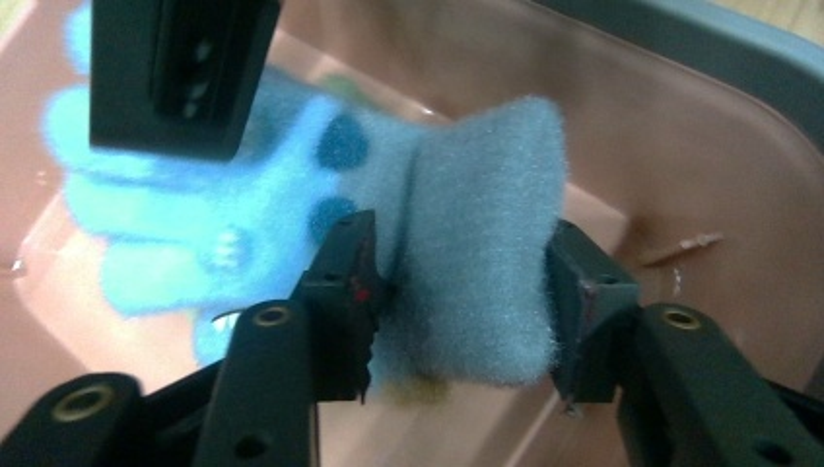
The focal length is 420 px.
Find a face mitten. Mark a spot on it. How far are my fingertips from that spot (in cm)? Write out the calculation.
Where the fingertips would meet: pixel (447, 261), depth: about 11.4 cm
Face mitten: pixel (212, 228), depth: about 10.0 cm
Ahead = object depth - fingertip depth = 10.0 - 11.4 = -1.4 cm
Right of the fingertips: about -5.7 cm
Down from the fingertips: about -0.9 cm
Straight-line distance = sqrt(ahead^2 + right^2 + down^2) = sqrt((-1.4)^2 + (-5.7)^2 + (-0.9)^2) = 5.9 cm
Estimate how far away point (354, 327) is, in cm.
7.4
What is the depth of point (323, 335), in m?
0.073
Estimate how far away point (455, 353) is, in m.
0.086
